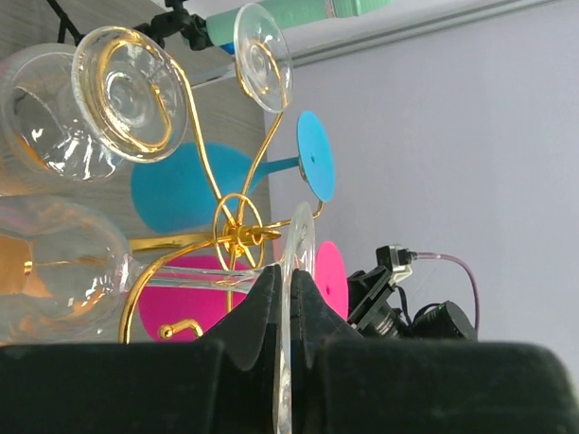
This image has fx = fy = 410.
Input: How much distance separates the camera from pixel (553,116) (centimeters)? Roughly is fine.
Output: 80cm
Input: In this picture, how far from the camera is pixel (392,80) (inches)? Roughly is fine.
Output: 36in
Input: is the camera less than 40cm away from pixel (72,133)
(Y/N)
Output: Y
